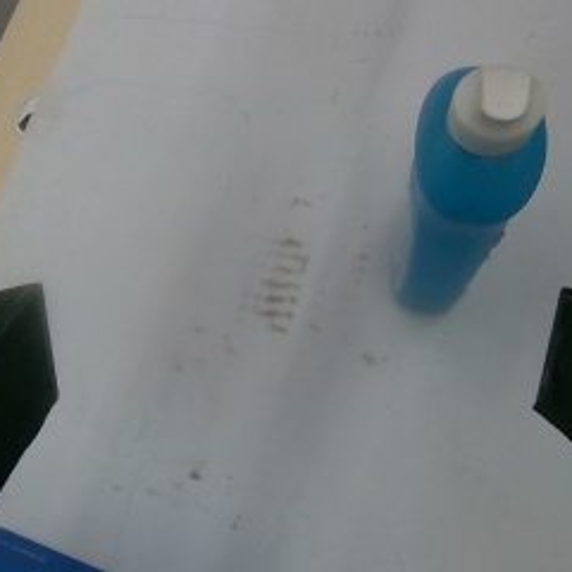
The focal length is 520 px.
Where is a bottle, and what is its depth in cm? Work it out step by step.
Position in the image: (480, 137)
Opposite edges: (410, 180), (528, 200)
Size in the image = √((528 - 410)² + (200 - 180)²) = 120 px
Physical size ≈ 4.8 cm
Depth = focal length × physical size / size in the image = 520 × 4.8 / 120 = 20.8 cm
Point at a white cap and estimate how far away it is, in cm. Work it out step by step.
Position in the image: (496, 103)
Opposite edges: (496, 67), (496, 156)
Size in the image = 156 - 67 = 89 px
Physical size ≈ 3.1 cm
Depth = focal length × physical size / size in the image = 520 × 3.1 / 89 = 18.1 cm
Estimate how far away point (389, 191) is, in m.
0.390
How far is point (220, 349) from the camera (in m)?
0.380
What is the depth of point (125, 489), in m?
0.364
